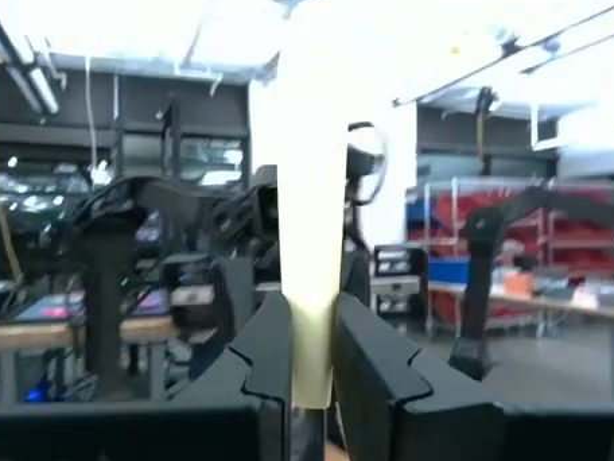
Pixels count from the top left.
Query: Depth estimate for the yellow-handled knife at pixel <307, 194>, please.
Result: ~0.1 m
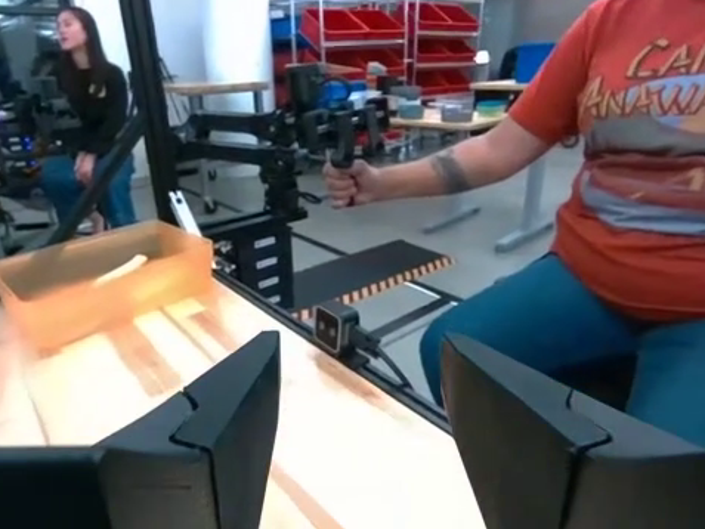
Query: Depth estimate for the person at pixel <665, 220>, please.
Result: ~0.7 m
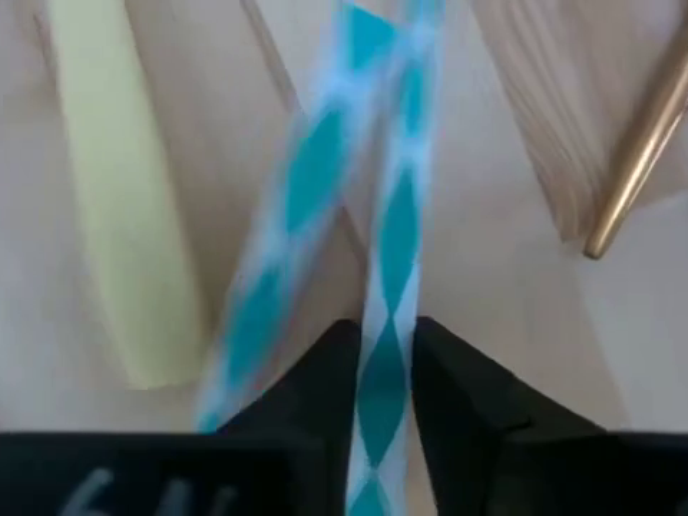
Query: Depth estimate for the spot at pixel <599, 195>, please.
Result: ~0.1 m
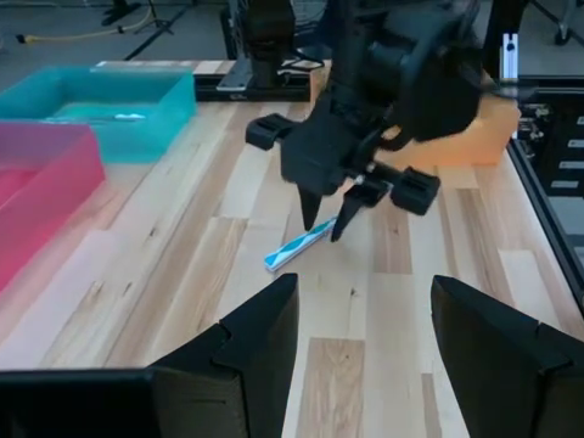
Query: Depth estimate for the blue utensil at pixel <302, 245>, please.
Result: ~0.4 m
